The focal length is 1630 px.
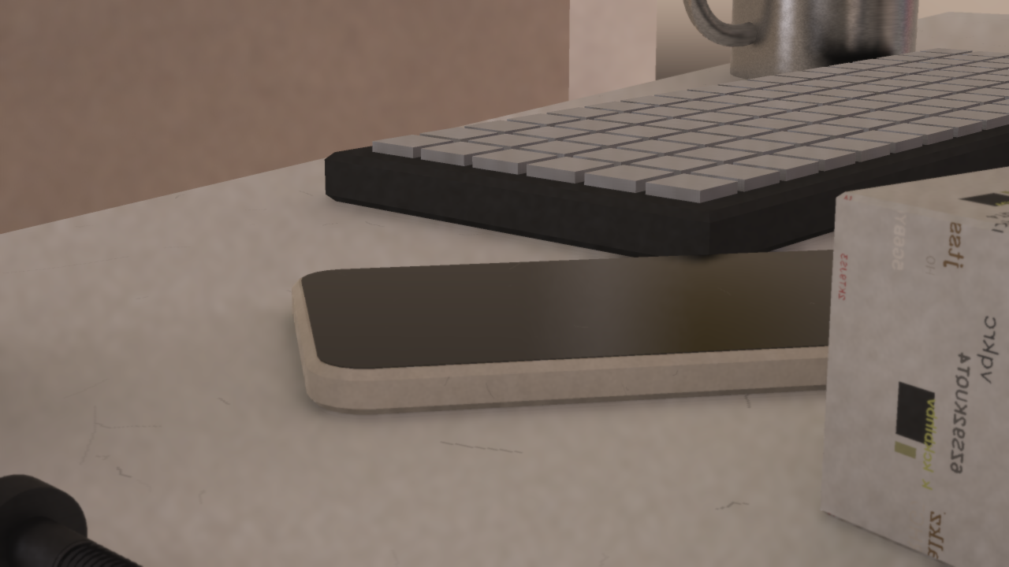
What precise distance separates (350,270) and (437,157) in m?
0.102

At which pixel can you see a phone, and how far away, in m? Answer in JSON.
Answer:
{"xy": [564, 331], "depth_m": 0.298}

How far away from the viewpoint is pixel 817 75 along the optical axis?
1.988 ft

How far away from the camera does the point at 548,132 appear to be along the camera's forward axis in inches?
18.52

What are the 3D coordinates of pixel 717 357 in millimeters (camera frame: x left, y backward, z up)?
(-37, -284, -13)

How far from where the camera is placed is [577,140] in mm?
456

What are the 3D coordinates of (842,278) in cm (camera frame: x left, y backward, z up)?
(-4.6, -22.4, 0.1)

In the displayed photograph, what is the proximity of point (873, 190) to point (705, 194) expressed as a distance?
16.3 centimetres

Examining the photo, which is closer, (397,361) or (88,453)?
(88,453)

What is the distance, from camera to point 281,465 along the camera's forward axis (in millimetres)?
253

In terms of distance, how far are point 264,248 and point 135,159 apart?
0.500m

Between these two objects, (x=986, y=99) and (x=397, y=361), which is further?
(x=986, y=99)

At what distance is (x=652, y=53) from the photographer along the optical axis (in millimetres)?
5535

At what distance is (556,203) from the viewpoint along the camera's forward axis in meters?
0.402

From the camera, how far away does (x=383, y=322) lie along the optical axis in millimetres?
303

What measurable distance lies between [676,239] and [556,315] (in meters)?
0.079

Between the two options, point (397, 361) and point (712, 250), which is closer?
point (397, 361)

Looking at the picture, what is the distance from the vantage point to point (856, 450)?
226 millimetres
